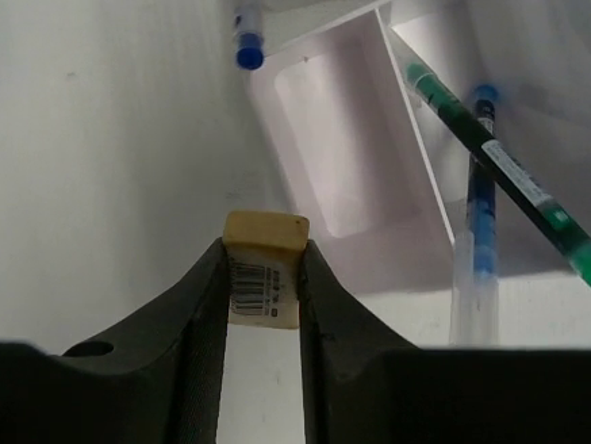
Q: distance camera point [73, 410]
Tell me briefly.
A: About 1.9 inches from the camera.
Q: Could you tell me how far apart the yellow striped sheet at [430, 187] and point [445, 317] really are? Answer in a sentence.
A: No yellow striped sheet in view, so I can't say.
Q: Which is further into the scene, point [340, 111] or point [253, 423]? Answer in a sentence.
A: Point [253, 423] is the more distant one.
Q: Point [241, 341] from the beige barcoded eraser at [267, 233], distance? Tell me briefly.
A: About 6.2 inches, straight-line.
